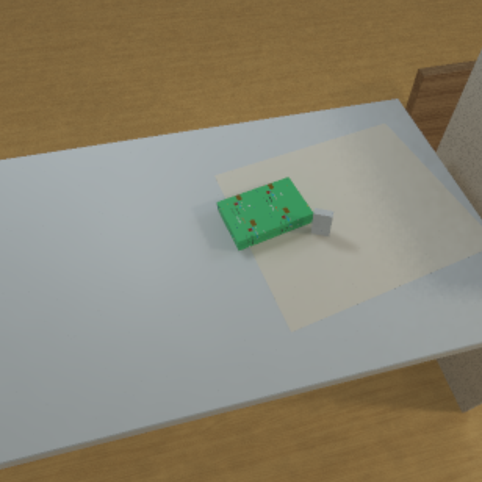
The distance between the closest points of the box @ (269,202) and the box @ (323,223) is 10 mm.
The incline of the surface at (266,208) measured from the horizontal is 0°.
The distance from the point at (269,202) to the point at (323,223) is 113 mm.
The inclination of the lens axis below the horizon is 55°.
